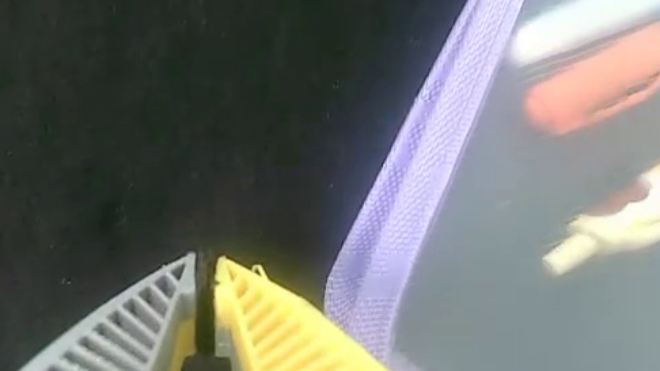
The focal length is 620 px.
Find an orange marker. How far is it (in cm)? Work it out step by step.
Location: (603, 79)
Edges: (593, 52), (624, 110)
Size in the image = √((624 - 593)² + (110 - 52)²) = 66 px
Physical size ≈ 1.8 cm
Distance = focal length × physical size / size in the image = 620 × 1.8 / 66 = 16.9 cm
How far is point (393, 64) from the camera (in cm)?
16.8
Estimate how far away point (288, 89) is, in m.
0.167
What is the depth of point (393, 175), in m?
0.163
